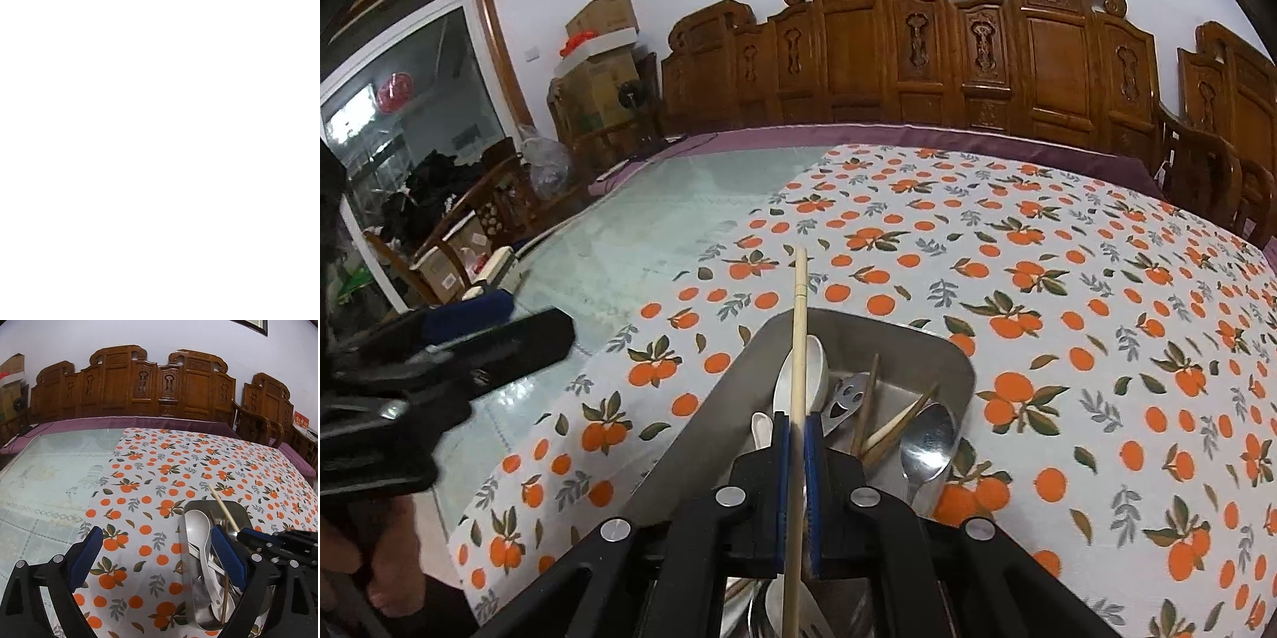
Between the spot at [231, 468] and the tray at [240, 509], the one lying at greater depth is the spot at [231, 468].
Between the spot at [220, 420] and the spot at [48, 480], the one lying at greater depth is the spot at [220, 420].
Between the spot at [85, 392] and the spot at [197, 488], the one lying at greater depth is the spot at [85, 392].
The spot at [47, 473] is at a depth of 37.8 cm.
The estimated depth of the spot at [93, 475] from the camera is 37.5 cm.
The estimated distance from the tray at [240, 509] to the spot at [220, 420] is 115.7 cm.
The Euclidean distance from the spot at [47, 473] to the spot at [93, 475] measures 17.7 cm.
